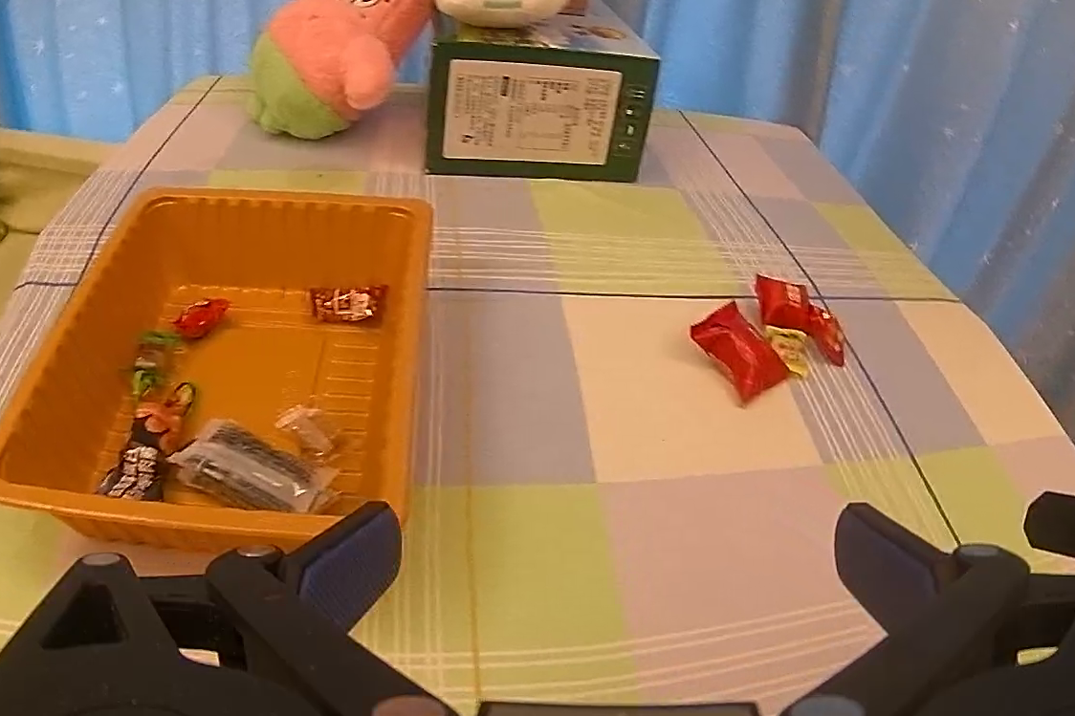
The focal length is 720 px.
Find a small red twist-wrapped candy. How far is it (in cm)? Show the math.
Location: (725, 334)
Endpoints: (711, 314), (767, 389)
Span in the image = sqrt((767 - 711)^2 + (389 - 314)^2) = 94 px
True span: about 6.3 cm
Distance = focal length * true span / span in the image = 720 * 6.3 / 94 = 48.3 cm
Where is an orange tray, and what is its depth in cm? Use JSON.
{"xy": [252, 248], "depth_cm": 44.7}
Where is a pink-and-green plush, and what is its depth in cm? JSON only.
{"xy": [327, 54], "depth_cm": 59.4}
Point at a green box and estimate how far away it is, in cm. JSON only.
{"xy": [555, 97], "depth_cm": 61.6}
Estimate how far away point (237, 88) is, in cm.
72.6
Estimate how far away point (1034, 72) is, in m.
0.874
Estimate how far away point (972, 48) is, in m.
0.859
